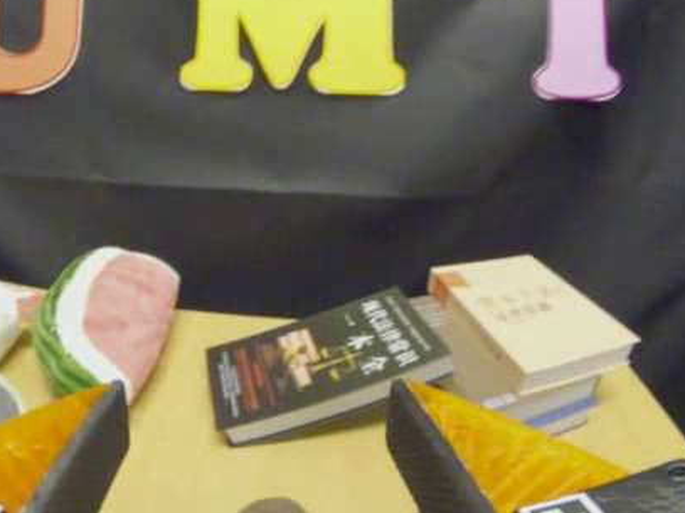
The watermelon-slice plush at <108, 318>: less than 100 centimeters from camera? Yes or no?
Yes.

Which lies at the greater depth: the light wooden table at <180, 507> or the dark-covered book at <327, 360>? Reply in plain English.
Given the light wooden table at <180, 507> and the dark-covered book at <327, 360>, the farther one from the lens is the dark-covered book.

dist point <384, 163> to the watermelon-slice plush at <108, 318>? A rough figure will do. Reply in plain English.
The real-world distance between point <384, 163> and the watermelon-slice plush at <108, 318> is approximately 49 centimeters.

Need depth of point <334, 295> from the camera. A rough figure will do. Reply in plain English.
Measured from the camera, point <334, 295> is 92 centimeters away.

Compute the depth of point <384, 163> in camera coordinates. A rough figure will do. Reply in plain English.
Point <384, 163> lies at roughly 83 centimeters from the camera.

Please tell me the depth of point <175, 170> as seen from the camera. A rough figure will do. Reply in plain English.
Point <175, 170> sits 83 centimeters from the camera.

please estimate depth for point <653, 170>
A rough figure will do. Reply in plain English.
Point <653, 170> lies at roughly 86 centimeters from the camera.

